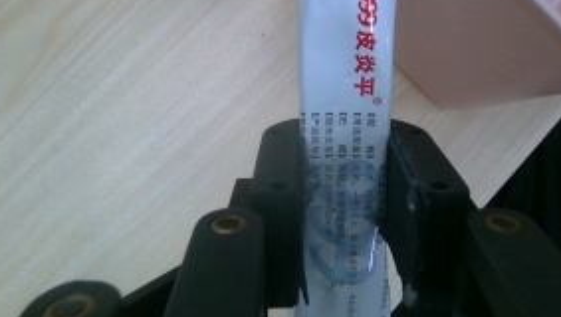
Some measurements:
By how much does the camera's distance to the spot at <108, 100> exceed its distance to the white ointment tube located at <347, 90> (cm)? around 14.2 centimeters
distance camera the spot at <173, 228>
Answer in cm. around 23.8 centimeters
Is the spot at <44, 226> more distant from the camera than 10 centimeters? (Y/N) Y
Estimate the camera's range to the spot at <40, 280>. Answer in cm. around 23.4 centimeters
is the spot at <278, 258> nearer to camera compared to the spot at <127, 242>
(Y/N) Y
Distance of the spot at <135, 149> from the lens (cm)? around 23.5 centimeters
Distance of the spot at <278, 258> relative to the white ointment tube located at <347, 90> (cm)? around 3.8 centimeters
